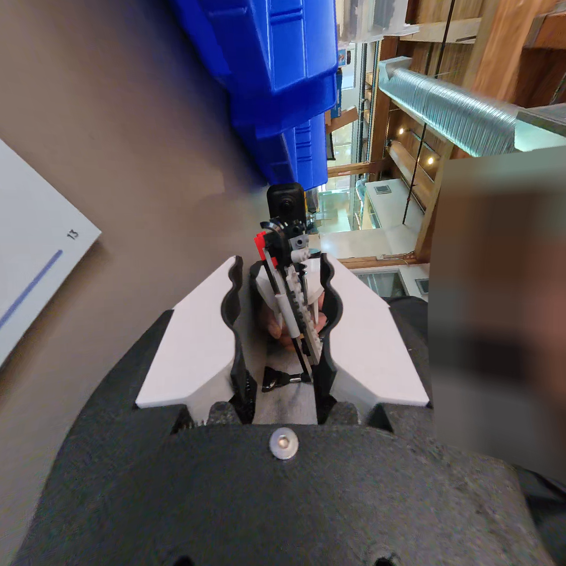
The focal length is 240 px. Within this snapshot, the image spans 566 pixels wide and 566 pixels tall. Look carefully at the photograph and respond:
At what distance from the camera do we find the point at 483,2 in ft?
11.066

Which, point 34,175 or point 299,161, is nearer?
point 34,175

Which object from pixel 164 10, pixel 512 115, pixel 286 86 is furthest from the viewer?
pixel 512 115

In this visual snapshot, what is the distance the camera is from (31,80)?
7.1 centimetres

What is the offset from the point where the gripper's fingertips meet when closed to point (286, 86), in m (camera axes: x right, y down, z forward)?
(0.003, -0.138, 0.034)

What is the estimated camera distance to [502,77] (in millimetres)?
2696

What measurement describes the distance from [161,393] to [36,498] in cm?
4.6

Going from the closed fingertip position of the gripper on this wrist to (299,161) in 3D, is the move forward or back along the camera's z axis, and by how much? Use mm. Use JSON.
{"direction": "forward", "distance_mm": 260}

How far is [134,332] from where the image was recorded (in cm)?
10.3

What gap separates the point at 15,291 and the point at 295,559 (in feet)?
0.282

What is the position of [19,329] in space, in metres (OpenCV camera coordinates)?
(-0.069, 0.012, 0.062)

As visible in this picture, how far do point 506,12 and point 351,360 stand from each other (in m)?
4.176

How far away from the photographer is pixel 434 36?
4.182m

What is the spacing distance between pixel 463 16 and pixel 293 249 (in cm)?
627.5

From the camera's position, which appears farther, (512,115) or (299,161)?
(512,115)

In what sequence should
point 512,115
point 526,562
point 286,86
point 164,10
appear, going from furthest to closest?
1. point 512,115
2. point 286,86
3. point 164,10
4. point 526,562

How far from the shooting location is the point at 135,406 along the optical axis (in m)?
0.061

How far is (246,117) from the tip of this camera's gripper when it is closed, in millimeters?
165

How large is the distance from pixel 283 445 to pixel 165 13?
0.226m

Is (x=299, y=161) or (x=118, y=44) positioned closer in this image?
(x=118, y=44)

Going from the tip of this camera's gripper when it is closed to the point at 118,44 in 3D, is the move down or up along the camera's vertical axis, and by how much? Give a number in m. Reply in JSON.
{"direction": "up", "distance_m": 0.088}

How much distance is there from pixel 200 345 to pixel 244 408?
0.162 m

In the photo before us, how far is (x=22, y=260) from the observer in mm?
64

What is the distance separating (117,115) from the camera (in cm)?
10.1

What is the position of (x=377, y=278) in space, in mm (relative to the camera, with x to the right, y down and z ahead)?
(1962, -95, 4916)

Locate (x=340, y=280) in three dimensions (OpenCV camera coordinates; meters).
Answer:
(0.026, -0.001, 0.109)

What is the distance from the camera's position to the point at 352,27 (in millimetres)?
1143
